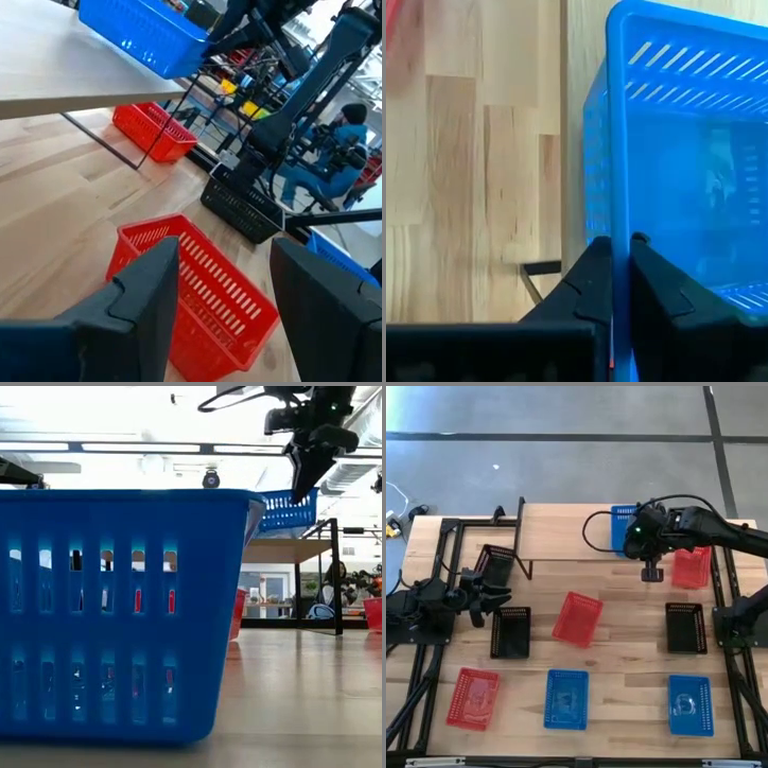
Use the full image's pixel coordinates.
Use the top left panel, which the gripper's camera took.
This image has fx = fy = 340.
How far from the tips of my gripper is the red basket located at [208, 278]?
275 mm
